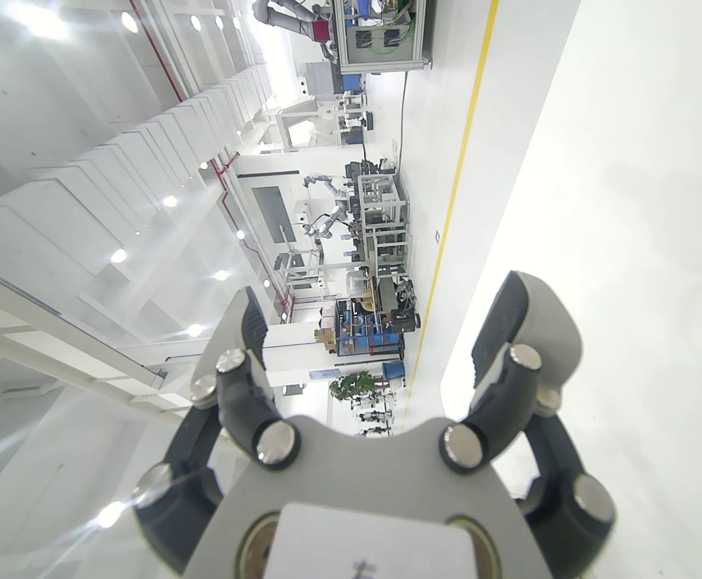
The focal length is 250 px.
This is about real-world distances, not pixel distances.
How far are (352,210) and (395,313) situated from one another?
193.2 centimetres

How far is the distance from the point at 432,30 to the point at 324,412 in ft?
26.41

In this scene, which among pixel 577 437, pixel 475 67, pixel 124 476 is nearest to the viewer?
pixel 577 437

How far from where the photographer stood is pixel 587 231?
9.48 inches

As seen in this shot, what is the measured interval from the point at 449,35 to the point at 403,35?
2.006ft

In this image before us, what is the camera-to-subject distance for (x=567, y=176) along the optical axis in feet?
0.84

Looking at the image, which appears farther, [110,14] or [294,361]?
[294,361]

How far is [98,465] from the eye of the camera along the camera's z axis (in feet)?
12.38

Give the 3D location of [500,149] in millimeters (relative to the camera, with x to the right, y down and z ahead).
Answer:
(806, -759, 1524)

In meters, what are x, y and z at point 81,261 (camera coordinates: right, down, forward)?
(-3.059, -0.093, 2.570)

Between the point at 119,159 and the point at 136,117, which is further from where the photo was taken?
the point at 136,117

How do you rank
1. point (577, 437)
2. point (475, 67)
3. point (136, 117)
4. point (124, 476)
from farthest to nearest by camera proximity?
point (124, 476), point (136, 117), point (475, 67), point (577, 437)

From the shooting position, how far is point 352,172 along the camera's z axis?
14.138 feet

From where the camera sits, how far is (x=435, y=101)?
245.5cm

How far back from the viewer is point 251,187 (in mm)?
5848

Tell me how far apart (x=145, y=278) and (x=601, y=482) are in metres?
5.18

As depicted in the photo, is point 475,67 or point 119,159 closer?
point 475,67

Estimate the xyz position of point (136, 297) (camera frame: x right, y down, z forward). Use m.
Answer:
(-3.573, 0.407, 3.708)

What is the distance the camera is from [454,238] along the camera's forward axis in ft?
7.86

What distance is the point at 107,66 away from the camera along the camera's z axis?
3.01 meters

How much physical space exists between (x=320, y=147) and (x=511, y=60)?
15.767ft

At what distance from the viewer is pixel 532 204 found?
31.2 centimetres

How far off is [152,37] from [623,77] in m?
5.59
